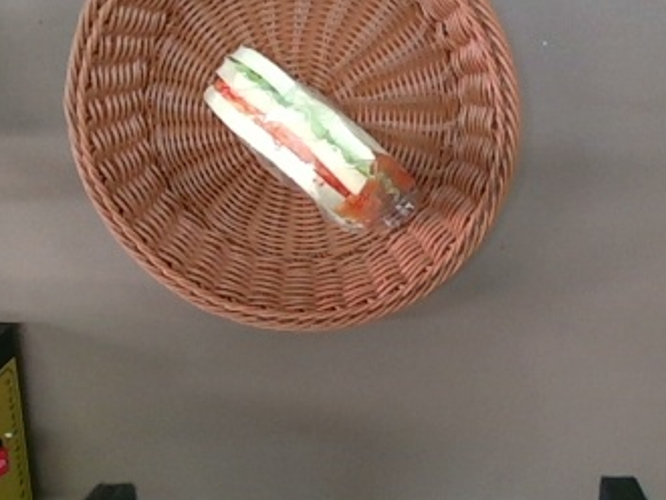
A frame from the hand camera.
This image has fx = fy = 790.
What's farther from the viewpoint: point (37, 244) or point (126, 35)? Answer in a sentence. Point (37, 244) is more distant.
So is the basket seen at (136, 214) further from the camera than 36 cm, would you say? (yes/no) yes
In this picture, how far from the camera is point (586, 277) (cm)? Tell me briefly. Approximately 58.3 cm.
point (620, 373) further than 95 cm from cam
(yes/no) no
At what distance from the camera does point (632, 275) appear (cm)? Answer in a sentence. Its depth is about 57.9 cm.
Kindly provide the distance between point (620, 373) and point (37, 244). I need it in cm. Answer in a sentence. It comes to 46.1 cm.
